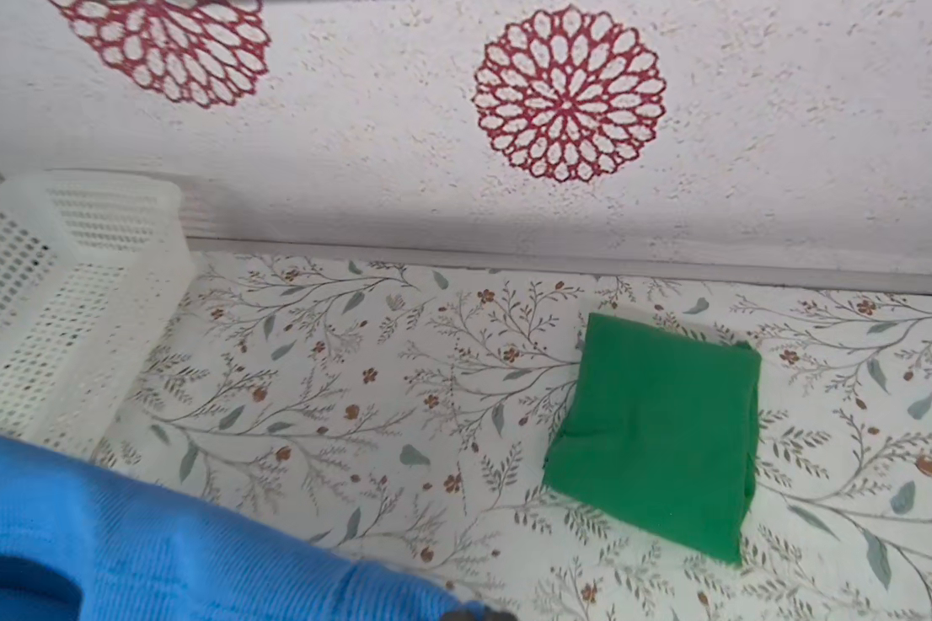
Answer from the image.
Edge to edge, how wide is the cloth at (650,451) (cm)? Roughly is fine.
about 15cm
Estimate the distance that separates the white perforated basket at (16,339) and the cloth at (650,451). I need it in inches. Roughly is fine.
about 29in
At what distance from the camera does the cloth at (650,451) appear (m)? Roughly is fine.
about 0.46m
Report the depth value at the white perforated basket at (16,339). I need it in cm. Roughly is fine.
about 67cm
